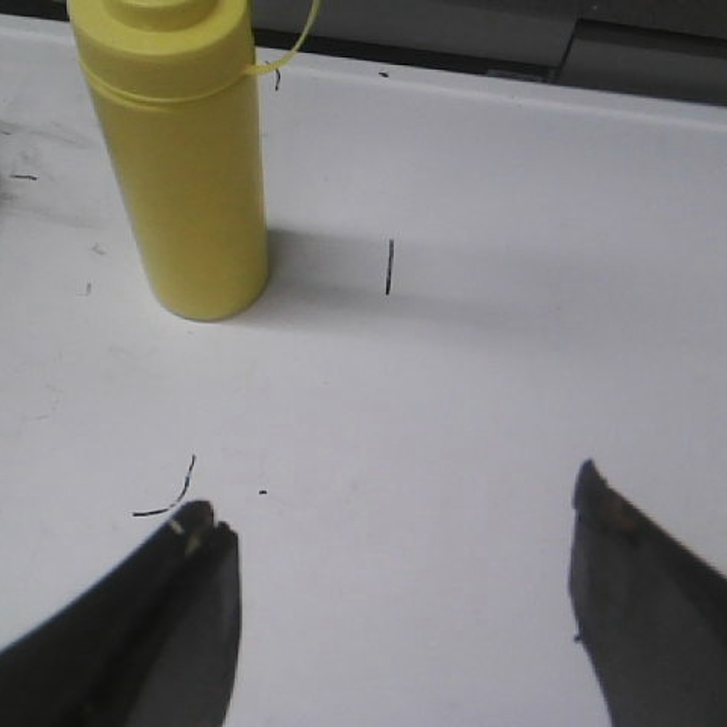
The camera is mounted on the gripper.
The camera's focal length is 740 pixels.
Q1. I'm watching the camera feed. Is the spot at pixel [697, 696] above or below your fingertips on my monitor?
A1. In the picture, the spot at pixel [697, 696] is below the fingertips.

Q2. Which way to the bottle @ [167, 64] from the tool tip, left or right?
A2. From what I can see, left.

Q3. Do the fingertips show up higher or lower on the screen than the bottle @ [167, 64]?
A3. The fingertips are lower in the picture.

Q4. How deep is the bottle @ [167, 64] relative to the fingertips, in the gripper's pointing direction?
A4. 168 millimeters in the pointing direction.

